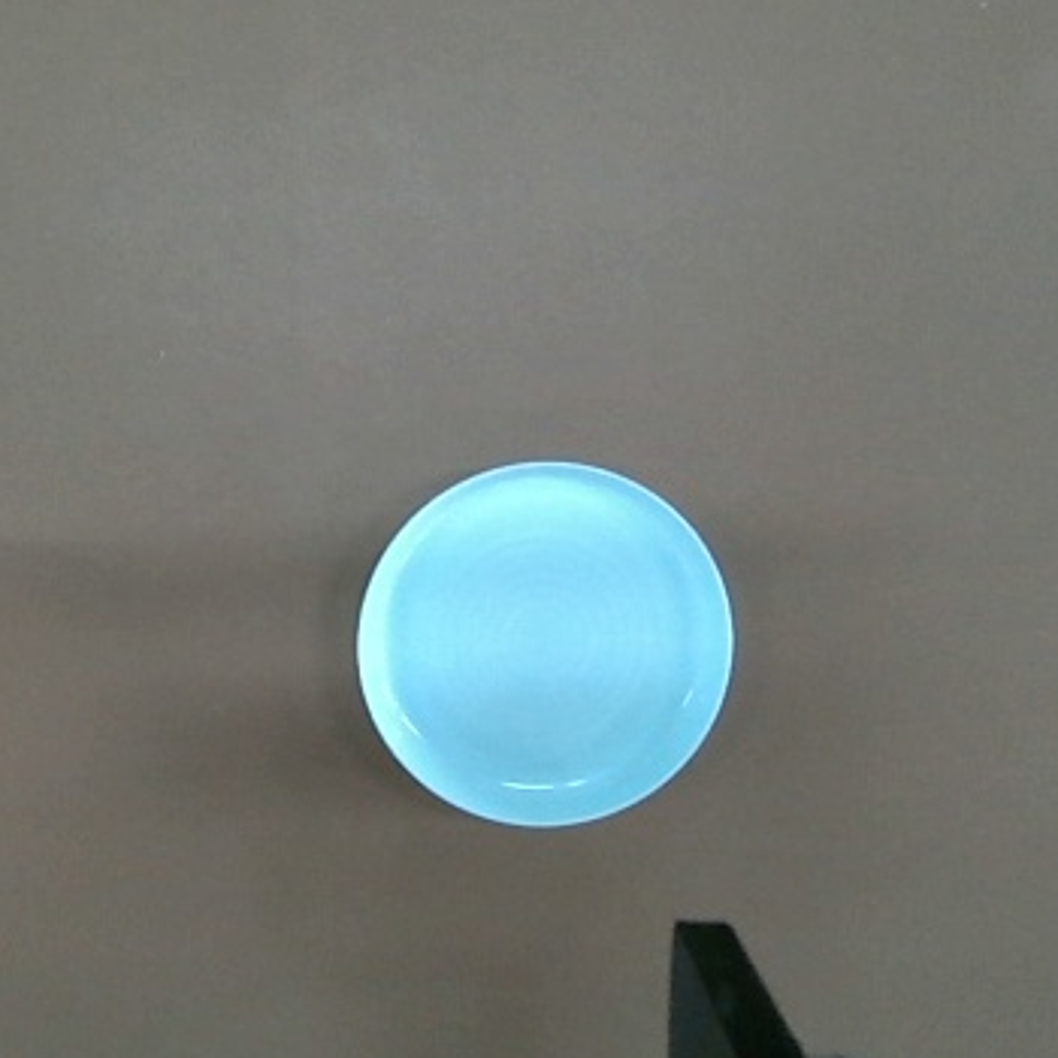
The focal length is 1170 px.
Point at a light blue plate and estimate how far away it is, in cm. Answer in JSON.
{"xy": [545, 639], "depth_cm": 58.5}
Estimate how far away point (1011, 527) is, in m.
0.58
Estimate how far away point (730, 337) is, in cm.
56.9
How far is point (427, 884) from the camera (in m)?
0.61
